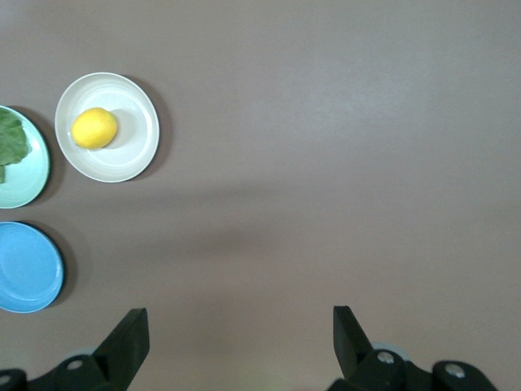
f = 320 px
Question: How wide must the gripper open to fit around the lemon @ (x=95, y=127)? A rough figure will do. Tell me briefly.
Answer: The lemon @ (x=95, y=127): about 8 centimeters.

Question: Between the lemon @ (x=95, y=127) and the beige plate @ (x=133, y=160), how far is it? A rough figure will do. Tell me briefly.
Answer: Somewhere around 9 centimeters.

